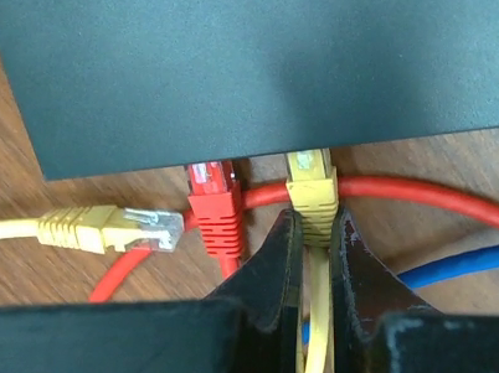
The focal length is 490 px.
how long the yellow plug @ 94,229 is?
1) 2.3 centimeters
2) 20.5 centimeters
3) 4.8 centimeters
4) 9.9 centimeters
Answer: 3
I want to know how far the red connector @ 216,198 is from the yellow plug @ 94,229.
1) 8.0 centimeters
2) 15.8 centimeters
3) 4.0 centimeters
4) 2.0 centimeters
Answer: 3
